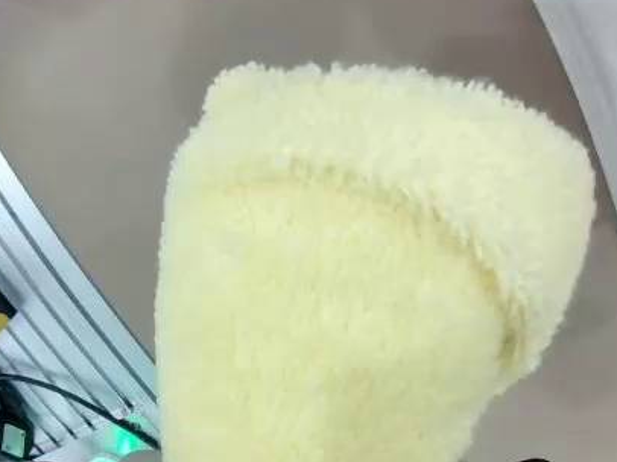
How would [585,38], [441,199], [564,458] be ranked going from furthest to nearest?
1. [564,458]
2. [585,38]
3. [441,199]

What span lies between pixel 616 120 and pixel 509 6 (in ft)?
0.278

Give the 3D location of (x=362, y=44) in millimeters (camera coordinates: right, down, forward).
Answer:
(29, -99, 282)

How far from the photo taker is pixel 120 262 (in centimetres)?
32.2

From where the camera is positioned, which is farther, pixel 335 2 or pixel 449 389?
pixel 335 2

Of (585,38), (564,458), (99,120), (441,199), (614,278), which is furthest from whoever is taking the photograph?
(564,458)

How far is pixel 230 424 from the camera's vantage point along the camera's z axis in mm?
84

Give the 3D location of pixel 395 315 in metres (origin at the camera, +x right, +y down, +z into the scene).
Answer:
(0.012, 0.012, 0.075)

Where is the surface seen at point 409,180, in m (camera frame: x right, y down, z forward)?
(0.013, -0.007, 0.071)

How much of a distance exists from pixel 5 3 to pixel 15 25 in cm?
1.6

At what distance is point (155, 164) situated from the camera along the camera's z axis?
0.302 meters

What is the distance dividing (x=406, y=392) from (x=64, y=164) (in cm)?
28.0

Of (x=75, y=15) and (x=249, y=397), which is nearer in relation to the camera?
(x=249, y=397)

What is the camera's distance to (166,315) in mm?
89

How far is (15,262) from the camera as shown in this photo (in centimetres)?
47.8

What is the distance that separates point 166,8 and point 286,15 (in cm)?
6.4

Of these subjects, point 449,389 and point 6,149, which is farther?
point 6,149

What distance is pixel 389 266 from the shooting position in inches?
2.88

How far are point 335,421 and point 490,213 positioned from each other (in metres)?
0.038

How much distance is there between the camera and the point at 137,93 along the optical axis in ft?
0.947

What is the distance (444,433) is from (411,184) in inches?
1.65

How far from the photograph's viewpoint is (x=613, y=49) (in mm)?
224

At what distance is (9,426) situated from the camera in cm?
50.3
